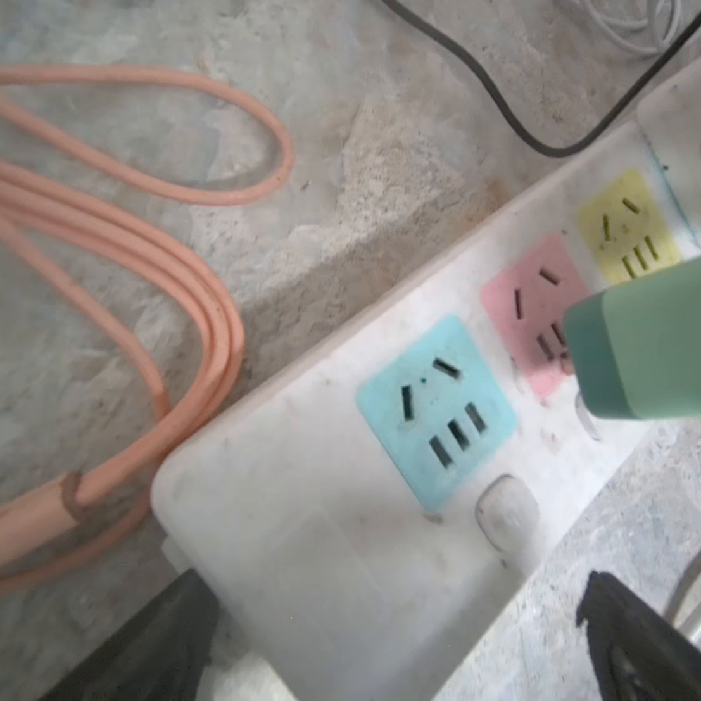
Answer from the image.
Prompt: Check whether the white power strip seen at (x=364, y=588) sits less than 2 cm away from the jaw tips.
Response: Yes.

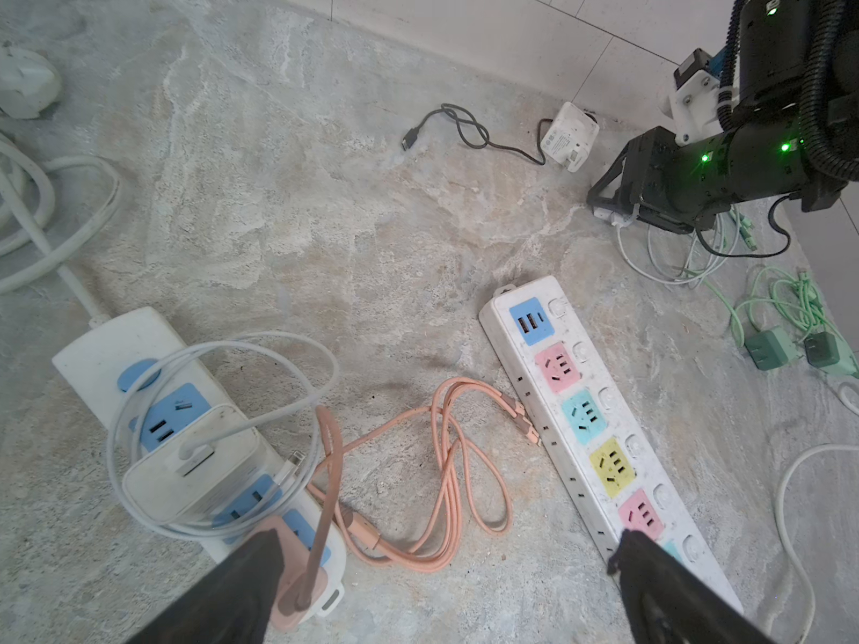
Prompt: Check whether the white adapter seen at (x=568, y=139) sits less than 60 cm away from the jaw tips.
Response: Yes.

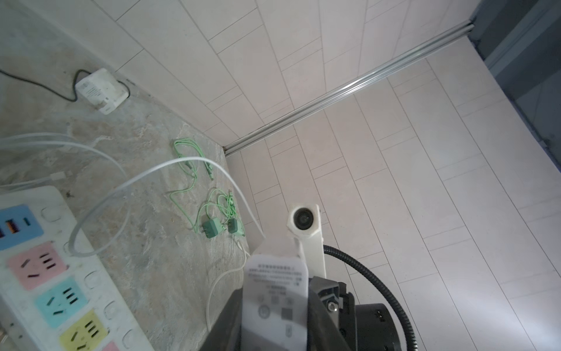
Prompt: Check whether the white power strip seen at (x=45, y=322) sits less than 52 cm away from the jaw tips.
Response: Yes.

